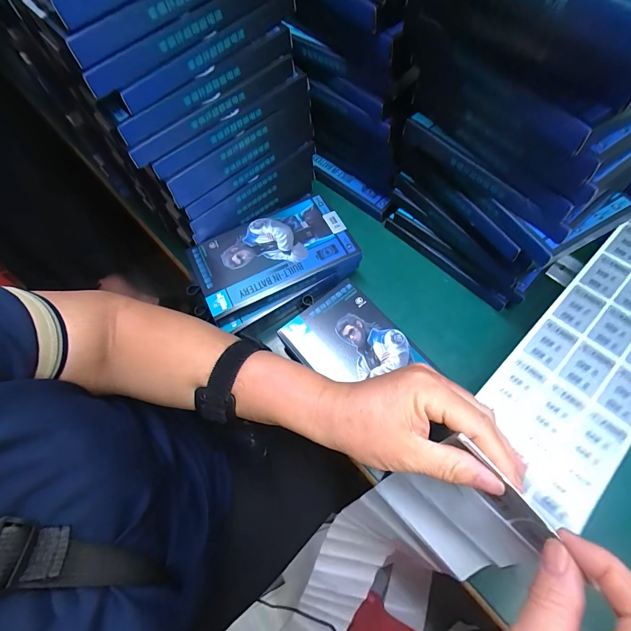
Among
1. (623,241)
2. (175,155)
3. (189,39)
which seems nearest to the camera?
(189,39)

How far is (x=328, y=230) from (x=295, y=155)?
9.1 centimetres

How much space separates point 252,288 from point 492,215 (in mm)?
231

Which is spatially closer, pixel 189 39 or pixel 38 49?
pixel 189 39

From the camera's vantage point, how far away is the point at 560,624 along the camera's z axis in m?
0.16

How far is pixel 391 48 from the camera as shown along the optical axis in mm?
279

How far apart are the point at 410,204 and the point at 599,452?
278mm

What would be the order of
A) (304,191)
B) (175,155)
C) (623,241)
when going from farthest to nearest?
(304,191)
(623,241)
(175,155)

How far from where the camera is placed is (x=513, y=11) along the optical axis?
0.645ft

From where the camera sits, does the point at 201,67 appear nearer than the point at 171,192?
Yes

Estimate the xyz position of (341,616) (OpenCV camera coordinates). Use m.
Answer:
(0.044, 0.516, 0.571)

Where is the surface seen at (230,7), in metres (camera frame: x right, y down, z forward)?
(-0.065, -0.236, 0.255)

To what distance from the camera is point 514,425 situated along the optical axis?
0.821ft

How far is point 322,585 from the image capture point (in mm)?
534

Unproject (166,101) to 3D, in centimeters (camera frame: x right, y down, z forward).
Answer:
(-11.4, -16.4, 25.6)

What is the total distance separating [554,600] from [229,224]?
1.263 feet

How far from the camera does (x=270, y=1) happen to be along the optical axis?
275mm

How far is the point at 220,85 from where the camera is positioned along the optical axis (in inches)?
10.78

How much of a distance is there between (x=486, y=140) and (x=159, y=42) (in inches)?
9.99

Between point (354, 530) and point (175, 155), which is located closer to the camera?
point (175, 155)

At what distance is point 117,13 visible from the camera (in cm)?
20.5

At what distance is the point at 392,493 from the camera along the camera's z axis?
29.5 centimetres

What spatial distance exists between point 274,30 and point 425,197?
0.670 feet
